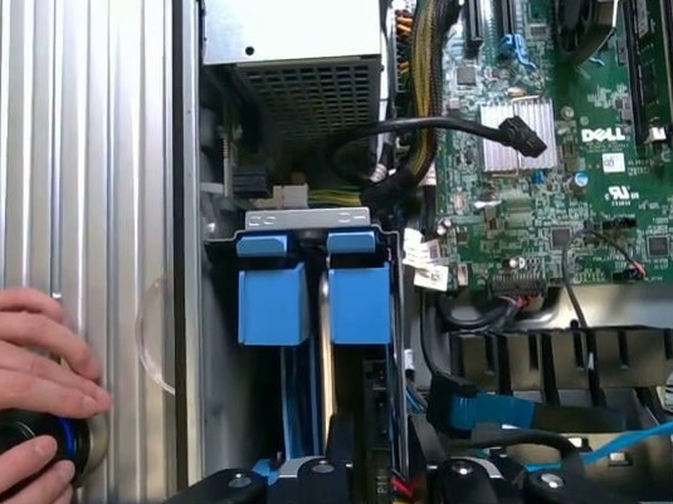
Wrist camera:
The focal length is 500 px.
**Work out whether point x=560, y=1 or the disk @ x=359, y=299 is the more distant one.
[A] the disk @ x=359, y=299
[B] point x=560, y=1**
[B] point x=560, y=1

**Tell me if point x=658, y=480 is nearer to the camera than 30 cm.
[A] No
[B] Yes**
[B] Yes

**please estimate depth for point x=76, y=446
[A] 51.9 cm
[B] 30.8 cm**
[B] 30.8 cm

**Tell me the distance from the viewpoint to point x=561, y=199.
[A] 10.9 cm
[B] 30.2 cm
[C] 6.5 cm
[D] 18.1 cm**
[B] 30.2 cm

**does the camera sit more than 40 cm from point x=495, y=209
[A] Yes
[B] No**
[B] No

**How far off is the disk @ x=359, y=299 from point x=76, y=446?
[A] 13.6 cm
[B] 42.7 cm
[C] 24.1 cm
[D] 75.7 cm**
[C] 24.1 cm

